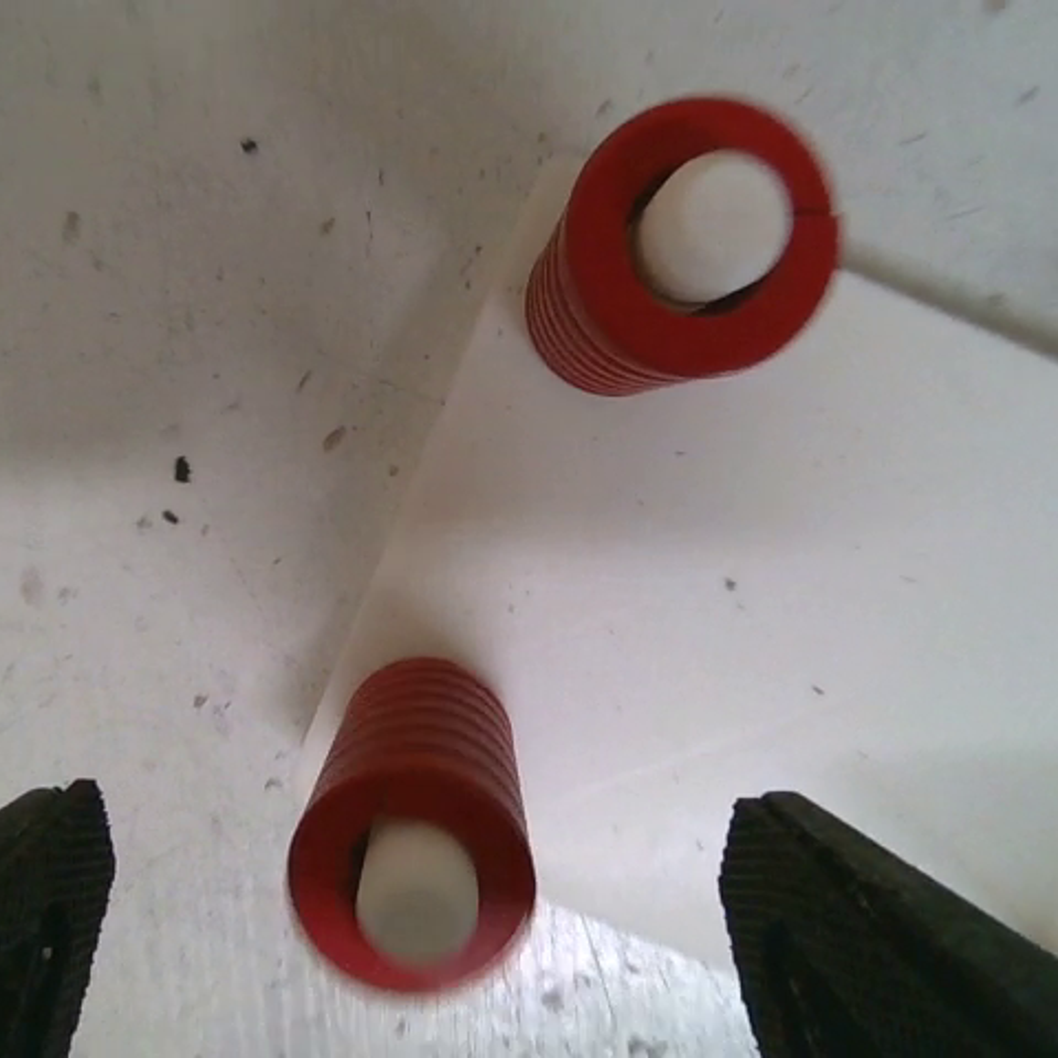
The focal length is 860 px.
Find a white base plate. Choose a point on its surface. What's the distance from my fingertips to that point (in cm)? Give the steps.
Where the fingertips would meet: at (425, 842), depth ~ 9.5 cm
White base plate: at (814, 574), depth ~ 14.8 cm
Ahead = object depth - fingertip depth = 14.8 - 9.5 = 5.3 cm
Right of the fingertips ~ 6.8 cm
Down from the fingertips ~ -2.8 cm
Straight-line distance = sqrt(ahead**2 + right**2 + down**2) = sqrt(5.3**2 + 6.8**2 + (-2.8)**2) = 9.1 cm
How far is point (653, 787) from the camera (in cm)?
15.7
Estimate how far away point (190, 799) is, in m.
0.169
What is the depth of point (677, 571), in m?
0.149
